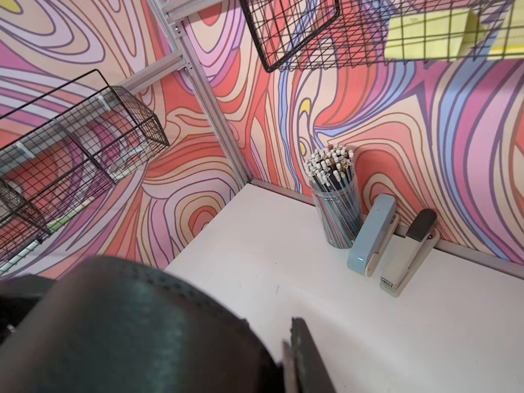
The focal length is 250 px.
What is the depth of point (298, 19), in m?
0.415
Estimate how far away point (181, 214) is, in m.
0.722
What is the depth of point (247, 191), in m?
0.781
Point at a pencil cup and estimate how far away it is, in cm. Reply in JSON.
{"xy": [336, 204], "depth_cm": 45.9}
